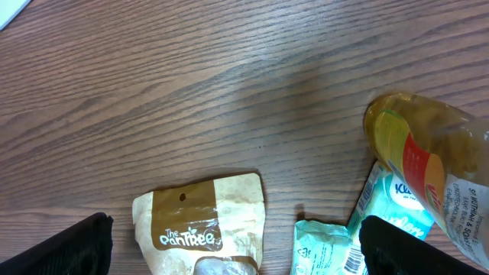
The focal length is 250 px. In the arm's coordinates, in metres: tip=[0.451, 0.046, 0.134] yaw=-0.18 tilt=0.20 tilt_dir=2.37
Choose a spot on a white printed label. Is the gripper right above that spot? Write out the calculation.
White printed label: pixel (466, 210)
Going straight down, the gripper lands at: (269, 128)
Gap right in the picture ≈ 0.080 m
Gap up in the picture ≈ 0.011 m, ignoring height (the point only appears below the landing spot because of the viewpoint)
Picture right, in the arm's axes = (cos(yaw), sin(yaw)) = (cos(-0.18), sin(-0.18)) = (0.984, -0.179)
Picture up, in the arm's axes = (-sin(yaw), cos(yaw)) = (0.179, 0.984)
Move = gap right · picture right + gap up · picture up = 0.080 · (0.984, -0.179) + 0.011 · (0.179, 0.984) = (0.081, -0.003) m
Target = tip + move = (0.451, 0.046) + (0.081, -0.003) = (0.532, 0.043) m
Length of the move = √(0.081² + (-0.003)²) = 0.081 m
Lined up (within 0.02 m)? 0.081 ≥ 0.02, so no
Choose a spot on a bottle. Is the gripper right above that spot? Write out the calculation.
Bottle: pixel (429, 138)
Going straight down, the gripper lands at: (269, 128)
Gap right in the picture ≈ 0.081 m
Gap up in the picture ≈ 0.027 m, ignoring height (the point only appears below the landing spot because of the viewpoint)
Picture right, in the arm's axes = (cos(yaw), sin(yaw)) = (cos(-0.18), sin(-0.18)) = (0.984, -0.179)
Picture up, in the arm's axes = (-sin(yaw), cos(yaw)) = (0.179, 0.984)
Move = gap right · picture right + gap up · picture up = 0.081 · (0.984, -0.179) + 0.027 · (0.179, 0.984) = (0.085, 0.012) m
Target = tip + move = (0.451, 0.046) + (0.085, 0.012) = (0.536, 0.058) m
Length of the move = √(0.085² + 0.012²) = 0.086 m
Lined up (within 0.02 m)? 0.086 ≥ 0.02, so no
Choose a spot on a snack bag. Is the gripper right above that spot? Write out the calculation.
Snack bag: pixel (199, 220)
Going straight down, the gripper lands at: (269, 128)
Gap right in the picture ≈ -0.059 m
Gap up in the picture ≈ -0.084 m
Picture right, in the arm's axes = (cos(yaw), sin(yaw)) = (cos(-0.18), sin(-0.18)) = (0.984, -0.179)
Picture up, in the arm's axes = (-sin(yaw), cos(yaw)) = (0.179, 0.984)
Move = gap right · picture right + gap up · picture up = -0.059 · (0.984, -0.179) + (-0.084) · (0.179, 0.984) = (-0.073, -0.072) m
Target = tip + move = (0.451, 0.046) + (-0.073, -0.072) = (0.378, -0.026) m
Length of the move = √((-0.073)² + (-0.072)²) = 0.103 m
Lined up (within 0.02 m)? 0.103 ≥ 0.02, so no
